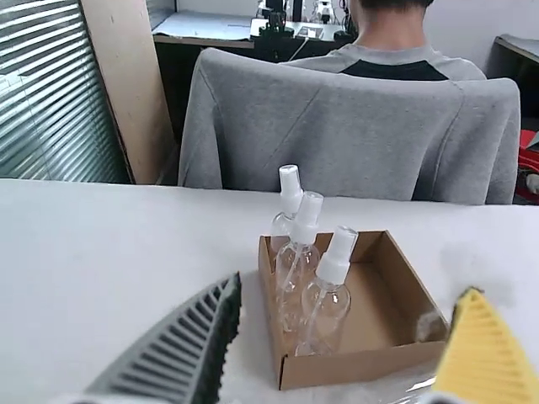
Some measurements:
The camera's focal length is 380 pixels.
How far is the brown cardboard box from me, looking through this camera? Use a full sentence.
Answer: Seen from the camera, the brown cardboard box lies at a depth of 42.3 centimetres.
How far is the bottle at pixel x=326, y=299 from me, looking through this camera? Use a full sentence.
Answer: Seen from the camera, the bottle at pixel x=326, y=299 lies at a depth of 31.3 centimetres.
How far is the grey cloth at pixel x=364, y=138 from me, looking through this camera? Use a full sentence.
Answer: Seen from the camera, the grey cloth at pixel x=364, y=138 lies at a depth of 53.4 centimetres.
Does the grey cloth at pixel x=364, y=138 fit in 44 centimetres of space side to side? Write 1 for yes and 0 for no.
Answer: 1
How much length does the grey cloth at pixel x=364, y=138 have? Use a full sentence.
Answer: The actual length of the grey cloth at pixel x=364, y=138 is close to 50.6 centimetres.
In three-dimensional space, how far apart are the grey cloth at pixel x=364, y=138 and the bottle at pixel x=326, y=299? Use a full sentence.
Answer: The estimated distance from the bottle at pixel x=326, y=299 to the grey cloth at pixel x=364, y=138 is 29.2 centimetres.
